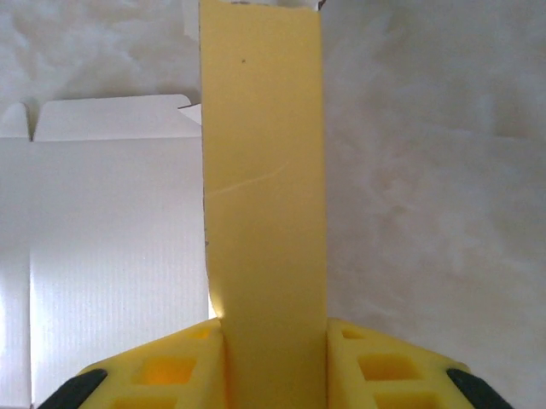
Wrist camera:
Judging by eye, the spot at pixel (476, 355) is 208 mm from the camera.
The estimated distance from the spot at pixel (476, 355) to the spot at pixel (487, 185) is 107 mm.
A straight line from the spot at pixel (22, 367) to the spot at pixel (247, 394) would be 252 mm long.
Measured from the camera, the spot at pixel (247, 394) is 78 mm away.
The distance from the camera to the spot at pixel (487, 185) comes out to 209 mm.
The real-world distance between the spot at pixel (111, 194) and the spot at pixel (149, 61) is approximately 99 mm.
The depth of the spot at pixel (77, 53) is 244 mm.
